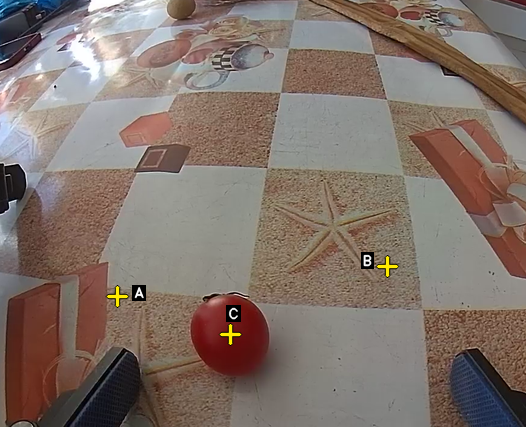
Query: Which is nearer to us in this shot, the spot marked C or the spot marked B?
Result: The spot marked C.
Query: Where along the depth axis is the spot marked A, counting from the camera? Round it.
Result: 13 cm.
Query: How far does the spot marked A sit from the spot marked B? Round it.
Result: 10 cm.
